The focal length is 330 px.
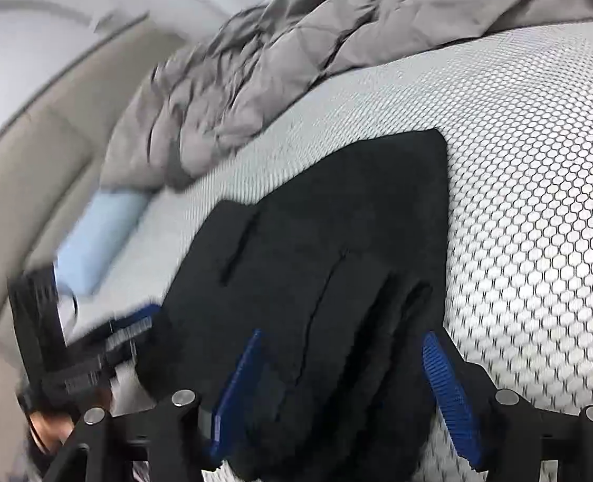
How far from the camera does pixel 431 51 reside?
42.4 centimetres

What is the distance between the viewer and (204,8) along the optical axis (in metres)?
1.50

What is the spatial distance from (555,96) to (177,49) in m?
2.05

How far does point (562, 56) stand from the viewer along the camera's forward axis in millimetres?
219

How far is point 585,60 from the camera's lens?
19.2 centimetres

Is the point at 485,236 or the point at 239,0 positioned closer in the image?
the point at 485,236

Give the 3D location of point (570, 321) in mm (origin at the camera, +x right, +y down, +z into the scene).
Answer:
(136, 41, 117)

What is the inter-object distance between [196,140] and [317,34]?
0.38 metres

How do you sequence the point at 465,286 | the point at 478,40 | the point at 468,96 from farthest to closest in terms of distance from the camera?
1. the point at 478,40
2. the point at 468,96
3. the point at 465,286

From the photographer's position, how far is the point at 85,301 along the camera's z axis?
82.5 centimetres

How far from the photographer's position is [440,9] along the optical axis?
1.258ft

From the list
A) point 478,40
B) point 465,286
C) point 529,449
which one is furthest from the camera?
point 478,40

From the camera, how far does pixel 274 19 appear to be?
2.361 ft

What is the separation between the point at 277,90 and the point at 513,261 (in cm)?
62.4

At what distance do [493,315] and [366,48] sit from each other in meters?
0.55

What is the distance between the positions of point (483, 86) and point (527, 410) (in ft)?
1.12

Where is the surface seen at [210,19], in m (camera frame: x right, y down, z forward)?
(-0.557, -1.311, 1.569)

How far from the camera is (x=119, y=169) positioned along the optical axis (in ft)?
3.07

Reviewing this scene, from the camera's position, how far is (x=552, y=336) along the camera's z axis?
0.395 ft

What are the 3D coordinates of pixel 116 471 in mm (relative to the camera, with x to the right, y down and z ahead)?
(-43, 51, 51)

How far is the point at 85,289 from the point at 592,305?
1.06 m

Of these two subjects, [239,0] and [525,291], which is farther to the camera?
[239,0]

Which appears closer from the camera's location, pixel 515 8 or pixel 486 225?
pixel 486 225
